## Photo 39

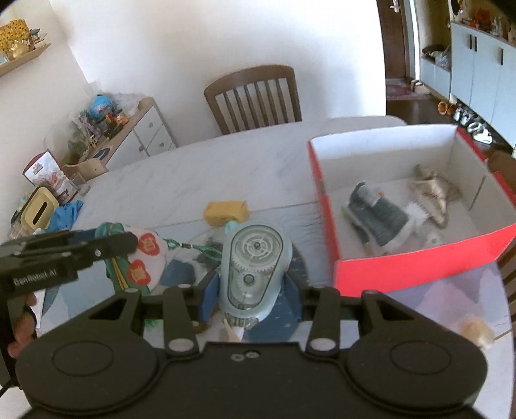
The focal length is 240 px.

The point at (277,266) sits 127 mm from the camera.
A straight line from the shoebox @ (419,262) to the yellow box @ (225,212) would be 304 mm long.
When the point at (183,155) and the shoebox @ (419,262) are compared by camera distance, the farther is the point at (183,155).
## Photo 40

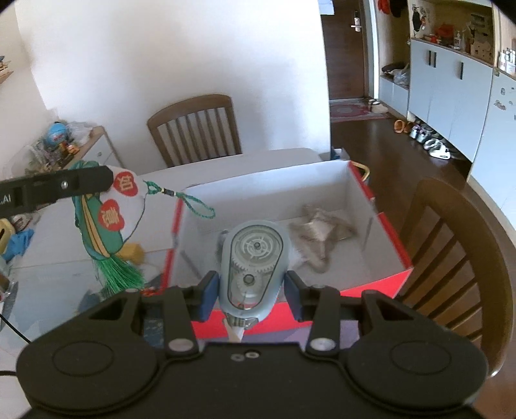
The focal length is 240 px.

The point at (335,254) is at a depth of 369 mm.
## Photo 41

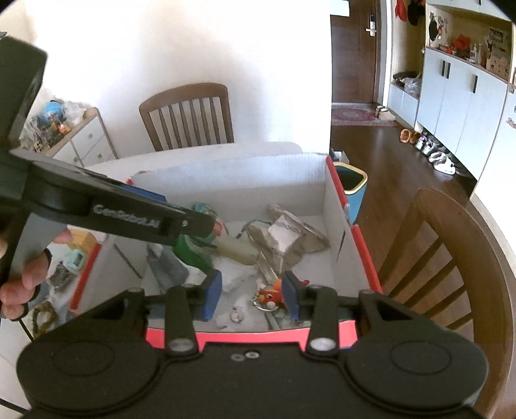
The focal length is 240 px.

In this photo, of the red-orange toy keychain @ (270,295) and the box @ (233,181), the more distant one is the box.
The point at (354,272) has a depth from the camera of 212 mm.
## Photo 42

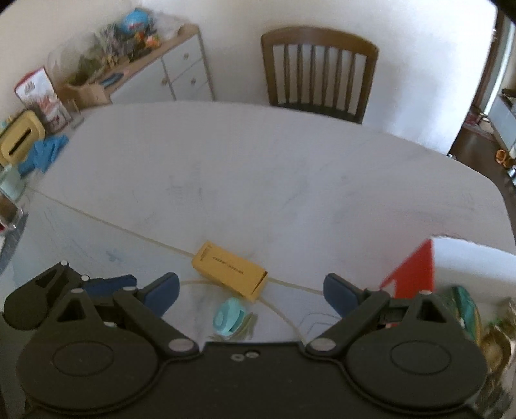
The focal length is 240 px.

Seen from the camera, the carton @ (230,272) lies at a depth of 227 mm.
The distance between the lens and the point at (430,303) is 69 mm.
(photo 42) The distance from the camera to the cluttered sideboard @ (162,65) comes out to 725 mm.
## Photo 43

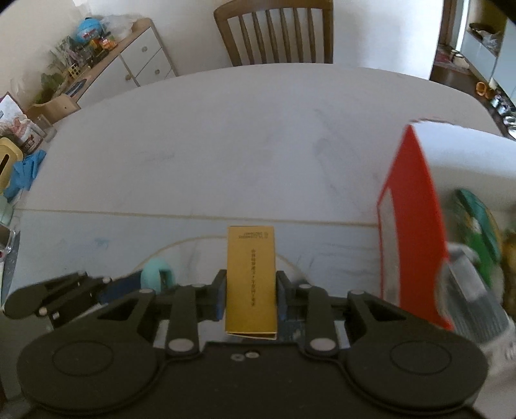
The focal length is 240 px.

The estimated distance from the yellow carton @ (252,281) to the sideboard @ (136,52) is 1045 mm.
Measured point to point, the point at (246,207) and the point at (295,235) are 60 mm apart.
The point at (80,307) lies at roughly 141 mm from the camera.
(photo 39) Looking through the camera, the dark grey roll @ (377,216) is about 290 mm away.
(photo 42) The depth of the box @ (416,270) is 152 mm.
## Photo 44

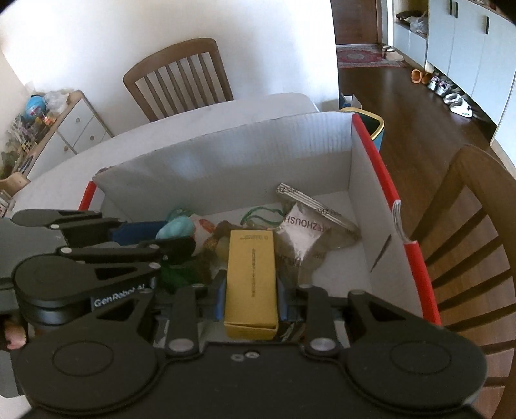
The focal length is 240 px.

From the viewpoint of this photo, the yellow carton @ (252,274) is 130 mm away.
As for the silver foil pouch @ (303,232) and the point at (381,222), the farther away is the silver foil pouch @ (303,232).
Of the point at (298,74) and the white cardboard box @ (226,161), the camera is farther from the point at (298,74).
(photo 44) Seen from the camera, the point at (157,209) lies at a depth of 276 mm.
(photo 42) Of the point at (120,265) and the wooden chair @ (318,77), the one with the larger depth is the wooden chair @ (318,77).
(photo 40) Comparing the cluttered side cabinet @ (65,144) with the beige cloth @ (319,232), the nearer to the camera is the beige cloth.
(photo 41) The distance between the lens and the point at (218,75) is 1025 mm.
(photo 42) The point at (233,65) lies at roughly 982 mm from the camera.
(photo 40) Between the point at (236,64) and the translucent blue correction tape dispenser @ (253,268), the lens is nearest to the translucent blue correction tape dispenser @ (253,268).
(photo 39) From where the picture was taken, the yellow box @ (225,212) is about 405 mm away.
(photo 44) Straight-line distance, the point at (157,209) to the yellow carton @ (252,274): 191 mm.
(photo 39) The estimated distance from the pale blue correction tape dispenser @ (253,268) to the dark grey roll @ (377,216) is 235 mm.
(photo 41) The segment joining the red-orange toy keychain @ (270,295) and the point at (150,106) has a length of 1129 mm.
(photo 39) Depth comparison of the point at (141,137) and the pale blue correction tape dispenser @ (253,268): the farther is the point at (141,137).
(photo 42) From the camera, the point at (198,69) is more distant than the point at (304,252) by 694 mm.
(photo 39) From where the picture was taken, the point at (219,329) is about 305 mm away.
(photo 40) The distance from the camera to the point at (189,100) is 1073 mm.
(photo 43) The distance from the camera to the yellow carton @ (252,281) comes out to 128 mm.
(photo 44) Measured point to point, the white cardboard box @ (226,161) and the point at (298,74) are 1059 mm apart.
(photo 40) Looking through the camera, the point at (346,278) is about 336 mm away.
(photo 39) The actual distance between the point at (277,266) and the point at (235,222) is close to 268 mm.
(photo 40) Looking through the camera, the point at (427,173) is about 1540 mm away.
